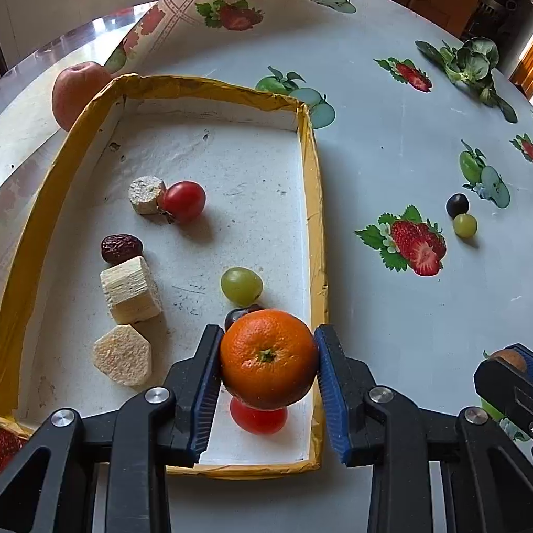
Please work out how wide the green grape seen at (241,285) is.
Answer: about 0.025 m
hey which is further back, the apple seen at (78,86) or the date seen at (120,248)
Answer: the apple
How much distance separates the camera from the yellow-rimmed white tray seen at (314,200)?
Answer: about 0.225 m
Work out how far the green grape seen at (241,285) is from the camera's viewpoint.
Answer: about 0.197 m
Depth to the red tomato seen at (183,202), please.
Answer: about 0.216 m
